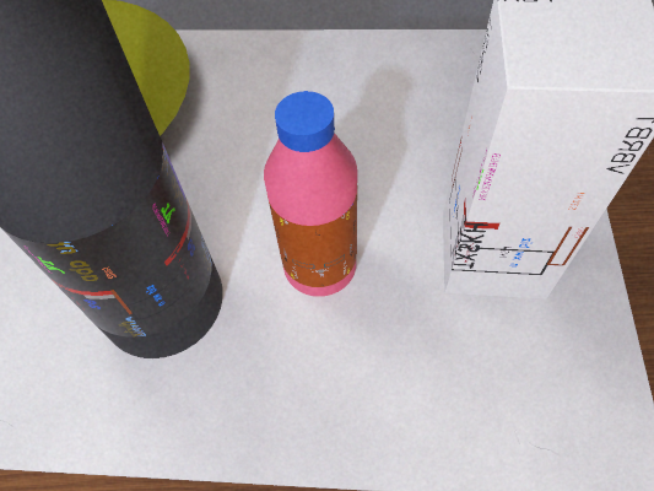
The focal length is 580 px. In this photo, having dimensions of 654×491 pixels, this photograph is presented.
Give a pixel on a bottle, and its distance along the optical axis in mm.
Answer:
(313,195), 312 mm

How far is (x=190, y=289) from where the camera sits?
35.2 centimetres

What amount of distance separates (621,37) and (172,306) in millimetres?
271

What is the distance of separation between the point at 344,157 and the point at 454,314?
151mm

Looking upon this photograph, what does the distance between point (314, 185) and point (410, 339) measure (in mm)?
143

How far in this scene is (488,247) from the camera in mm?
352

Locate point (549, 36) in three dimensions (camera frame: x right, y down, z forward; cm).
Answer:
(9.8, -9.2, 25.5)

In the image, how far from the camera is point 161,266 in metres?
0.31

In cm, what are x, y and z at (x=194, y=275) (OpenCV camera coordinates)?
(-8.0, 1.8, 35.0)

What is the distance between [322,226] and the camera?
33.3cm

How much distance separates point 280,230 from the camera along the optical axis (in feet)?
1.16

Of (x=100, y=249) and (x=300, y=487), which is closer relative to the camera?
(x=100, y=249)

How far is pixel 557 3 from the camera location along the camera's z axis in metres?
0.27

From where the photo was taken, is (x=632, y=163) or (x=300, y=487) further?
(x=300, y=487)

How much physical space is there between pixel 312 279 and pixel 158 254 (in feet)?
0.39

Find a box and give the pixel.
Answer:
(551, 133)

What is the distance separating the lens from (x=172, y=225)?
30.4 centimetres

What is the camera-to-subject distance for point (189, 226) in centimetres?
33.0
